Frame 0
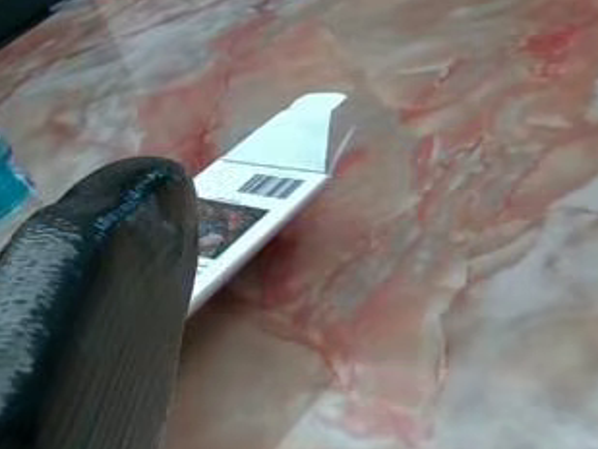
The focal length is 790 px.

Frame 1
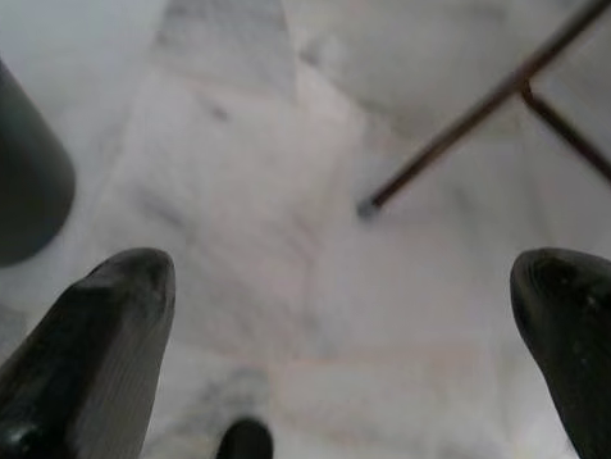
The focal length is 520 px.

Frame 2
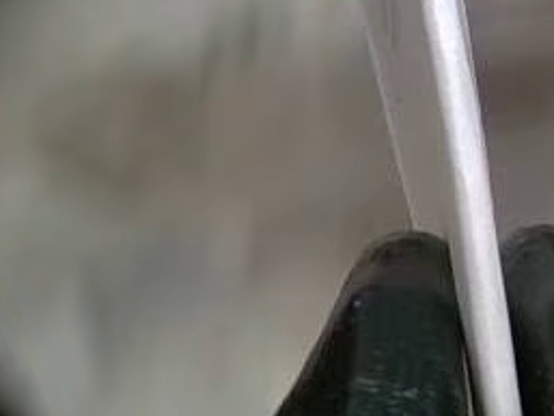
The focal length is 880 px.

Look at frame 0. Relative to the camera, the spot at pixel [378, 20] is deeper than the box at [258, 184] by 219 millimeters.
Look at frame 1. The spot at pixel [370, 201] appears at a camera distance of 712 millimeters.
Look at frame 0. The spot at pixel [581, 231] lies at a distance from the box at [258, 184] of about 115 millimeters.
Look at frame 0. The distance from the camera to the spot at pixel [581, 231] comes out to 259 millimeters.
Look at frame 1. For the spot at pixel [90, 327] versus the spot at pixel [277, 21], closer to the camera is the spot at pixel [90, 327].
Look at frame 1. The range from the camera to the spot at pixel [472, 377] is 681 millimeters.
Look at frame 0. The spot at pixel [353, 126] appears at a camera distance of 389 millimeters.
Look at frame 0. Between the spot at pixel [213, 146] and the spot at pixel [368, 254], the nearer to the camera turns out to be the spot at pixel [368, 254].
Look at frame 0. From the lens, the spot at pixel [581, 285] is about 238 millimeters away.
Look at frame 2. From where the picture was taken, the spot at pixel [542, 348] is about 66 millimeters away.
